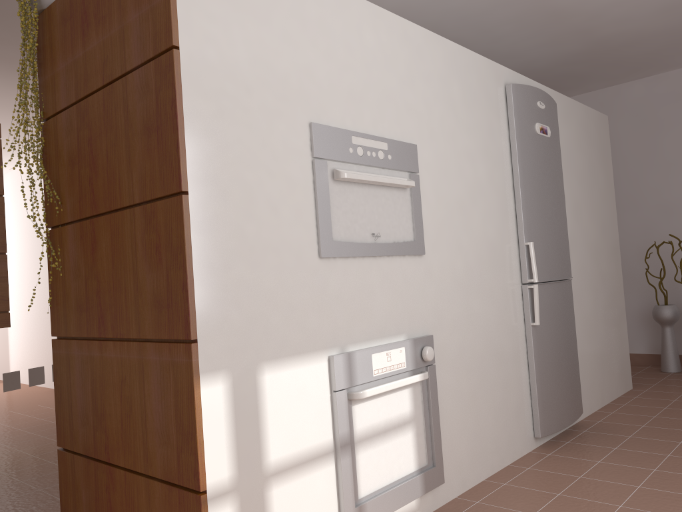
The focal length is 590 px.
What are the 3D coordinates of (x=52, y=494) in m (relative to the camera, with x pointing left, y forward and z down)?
(1.40, 2.87, 1.16)

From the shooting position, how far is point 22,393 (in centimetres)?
612

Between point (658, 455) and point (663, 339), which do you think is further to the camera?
point (663, 339)

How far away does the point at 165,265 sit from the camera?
5.42ft

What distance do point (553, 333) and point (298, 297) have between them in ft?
6.01

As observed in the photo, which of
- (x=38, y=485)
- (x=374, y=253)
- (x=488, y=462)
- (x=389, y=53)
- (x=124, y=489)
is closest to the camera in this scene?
(x=124, y=489)

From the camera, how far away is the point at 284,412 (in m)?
1.80

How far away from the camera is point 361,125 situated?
7.19 ft

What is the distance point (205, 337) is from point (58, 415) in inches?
36.3

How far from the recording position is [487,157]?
2.90 m

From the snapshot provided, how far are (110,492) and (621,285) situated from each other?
12.1 feet

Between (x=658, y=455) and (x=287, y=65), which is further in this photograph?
(x=658, y=455)

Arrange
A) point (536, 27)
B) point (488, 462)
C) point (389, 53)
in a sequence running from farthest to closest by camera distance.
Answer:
point (536, 27) > point (488, 462) > point (389, 53)

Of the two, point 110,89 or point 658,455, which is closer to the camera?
point 110,89

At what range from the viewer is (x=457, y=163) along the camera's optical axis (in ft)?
8.81

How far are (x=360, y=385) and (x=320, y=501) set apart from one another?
0.40 m

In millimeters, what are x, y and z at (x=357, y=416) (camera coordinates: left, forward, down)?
(-58, 2028, 550)

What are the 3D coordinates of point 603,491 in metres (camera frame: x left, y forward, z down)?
(-1.07, 2.41, 0.96)

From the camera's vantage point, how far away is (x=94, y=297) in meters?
1.94

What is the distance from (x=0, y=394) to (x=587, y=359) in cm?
575

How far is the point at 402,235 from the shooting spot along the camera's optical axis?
231 cm

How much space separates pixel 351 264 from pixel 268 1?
906 millimetres

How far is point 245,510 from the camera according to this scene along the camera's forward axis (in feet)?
5.45
